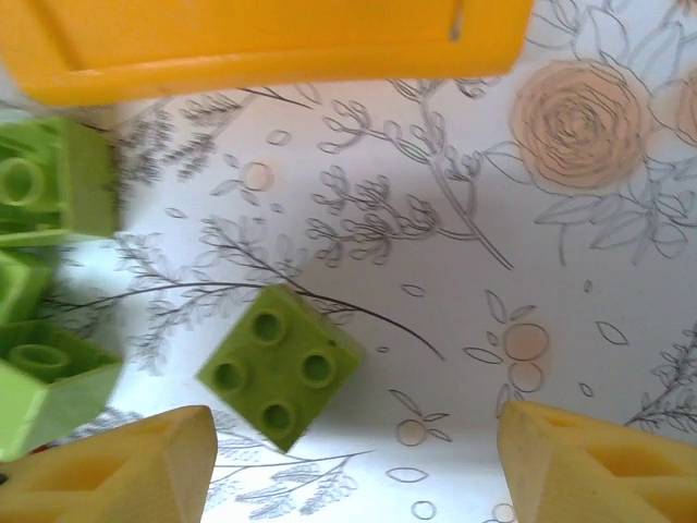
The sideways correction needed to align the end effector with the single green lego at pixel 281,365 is 19 millimeters left.
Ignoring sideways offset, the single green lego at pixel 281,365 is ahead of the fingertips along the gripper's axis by 17 millimeters.
